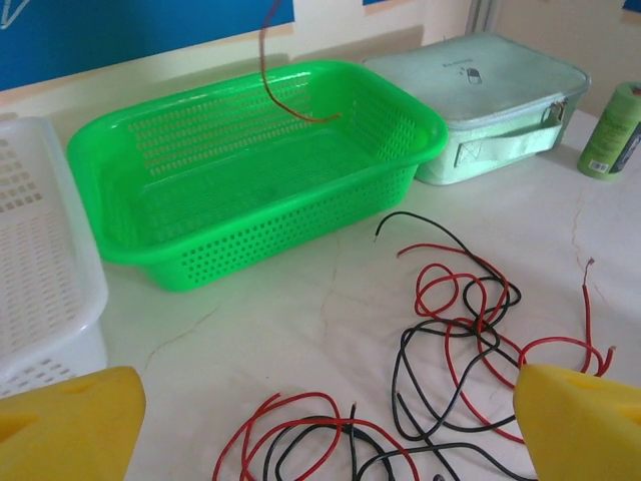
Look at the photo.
Query: How far left or right of the fingertips is the green plastic basket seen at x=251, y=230 (m)?
Result: Should be 0.067m to the left.
Query: Would moving the gripper 0.1m in its pointing direction leave it still before the green plastic basket? Reply YES or NO.
Result: YES
